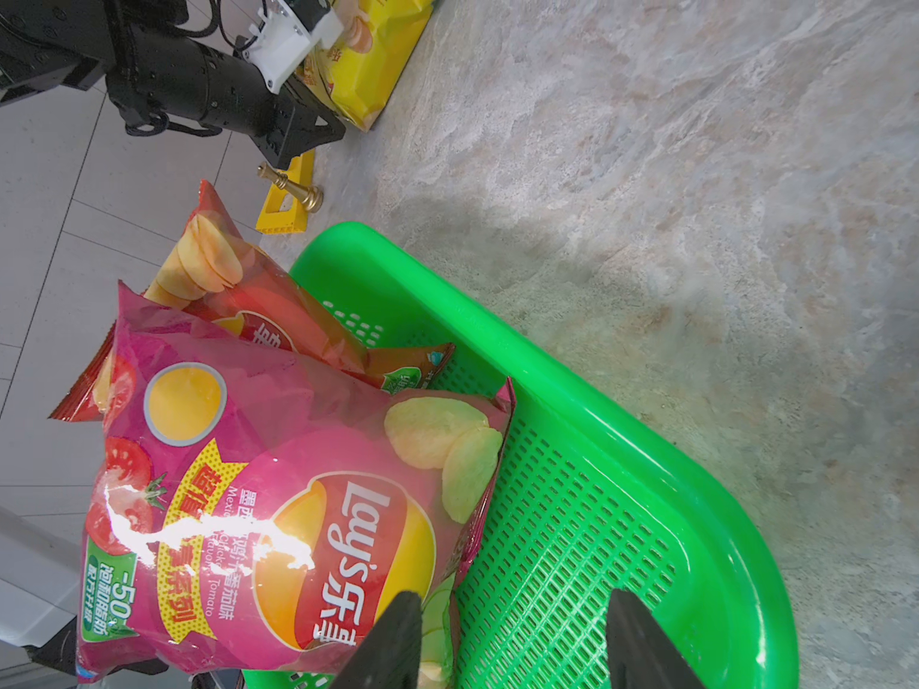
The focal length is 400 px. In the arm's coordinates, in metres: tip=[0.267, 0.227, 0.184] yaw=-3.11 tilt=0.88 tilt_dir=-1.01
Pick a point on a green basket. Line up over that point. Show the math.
Green basket: pixel (608, 511)
Going straight down, the gripper lands at: (665, 542)
Gap right in the image ≈ -0.034 m
Gap up in the image ≈ 0.015 m
Image right, in the arm's axes = (cos(yaw), sin(yaw)) = (cos(-3.11), sin(-3.11)) = (-1.000, -0.032)
Image up, in the arm's axes = (-sin(yaw), cos(yaw)) = (0.032, -1.000)
Move = gap right * image right + gap up * image up = -0.034 * (-1.000, -0.032) + 0.015 * (0.032, -1.000) = (0.034, -0.014) m
New position = tip + move = (0.267, 0.227) + (0.034, -0.014) = (0.301, 0.213) m
Length of the move = sqrt(0.034^2 + (-0.014)^2) = 0.037 m
Lined up before moving (within 0.02 m)? 0.037 >= 0.02, so no
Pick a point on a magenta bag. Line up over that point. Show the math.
Magenta bag: pixel (293, 493)
Going straight down, the gripper lands at: (665, 542)
Gap right in the image ≈ -0.144 m
Gap up in the image ≈ 0.025 m
Image right, in the arm's axes = (cos(yaw), sin(yaw)) = (cos(-3.11), sin(-3.11)) = (-1.000, -0.032)
Image up, in the arm's axes = (-sin(yaw), cos(yaw)) = (0.032, -1.000)
Move = gap right * image right + gap up * image up = -0.144 * (-1.000, -0.032) + 0.025 * (0.032, -1.000) = (0.145, -0.020) m
New position = tip + move = (0.267, 0.227) + (0.145, -0.020) = (0.412, 0.207) m
Length of the move = sqrt(0.145^2 + (-0.020)^2) = 0.146 m
Lined up before moving (within 0.02 m)? 0.146 >= 0.02, so no
